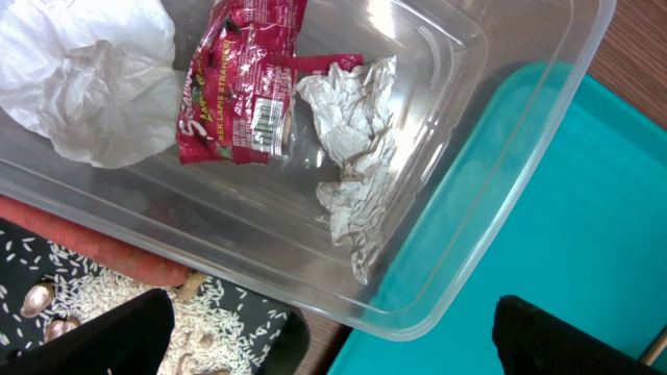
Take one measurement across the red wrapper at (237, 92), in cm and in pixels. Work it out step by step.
True size ≈ 10.6 cm
Opposite edges: (179, 158), (303, 19)
Size in the image = √((303 − 179)² + (158 − 19)²) = 186 px
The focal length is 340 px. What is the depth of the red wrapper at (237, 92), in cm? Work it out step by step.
Depth = focal length × true size / size in the image = 340 × 10.6 / 186 = 19.4 cm
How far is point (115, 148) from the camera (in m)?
0.158
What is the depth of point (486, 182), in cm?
16.0
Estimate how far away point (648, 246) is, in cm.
29.3
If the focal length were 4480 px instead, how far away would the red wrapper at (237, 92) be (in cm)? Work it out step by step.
Depth = focal length × true size / size in the image = 4480 × 10.6 / 186 = 255.3 cm
